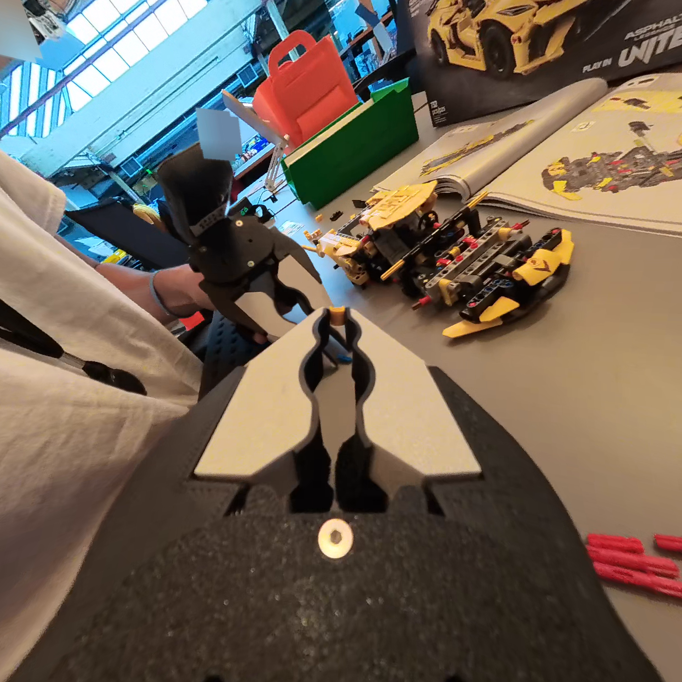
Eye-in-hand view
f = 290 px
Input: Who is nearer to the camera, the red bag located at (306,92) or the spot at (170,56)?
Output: The red bag located at (306,92)
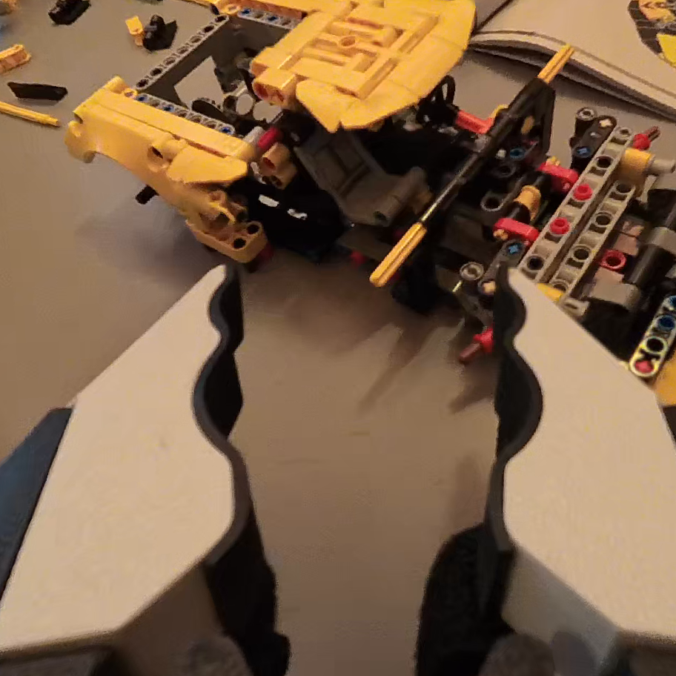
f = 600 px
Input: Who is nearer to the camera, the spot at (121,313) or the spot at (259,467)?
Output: The spot at (259,467)
